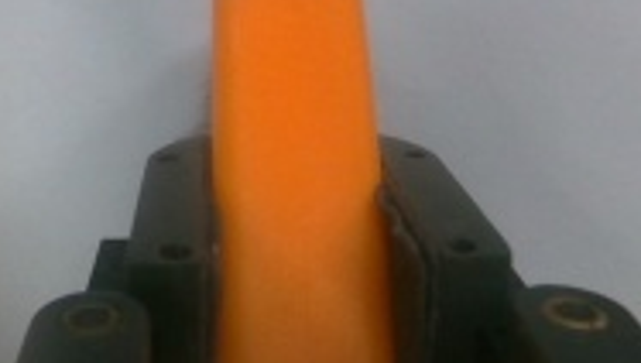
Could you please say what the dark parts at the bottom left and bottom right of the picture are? The gripper's jaws
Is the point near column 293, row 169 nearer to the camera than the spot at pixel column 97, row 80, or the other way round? the point near column 293, row 169
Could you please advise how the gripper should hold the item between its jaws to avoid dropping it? Keep both jaws firmly closed
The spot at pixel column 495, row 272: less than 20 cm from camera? yes
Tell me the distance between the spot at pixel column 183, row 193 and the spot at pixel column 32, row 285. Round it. about 8 cm
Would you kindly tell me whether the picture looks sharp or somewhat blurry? Somewhat blurry
